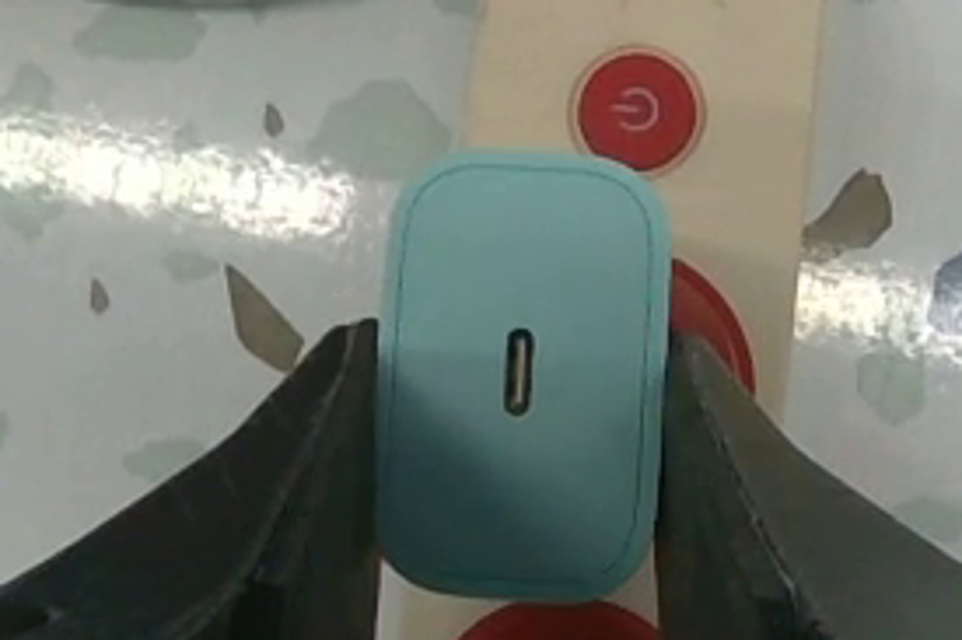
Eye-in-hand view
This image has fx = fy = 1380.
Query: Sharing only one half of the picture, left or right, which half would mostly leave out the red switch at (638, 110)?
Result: left
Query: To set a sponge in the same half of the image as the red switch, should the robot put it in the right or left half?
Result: right
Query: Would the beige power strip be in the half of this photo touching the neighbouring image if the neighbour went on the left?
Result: no
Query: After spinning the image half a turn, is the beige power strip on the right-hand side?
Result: no
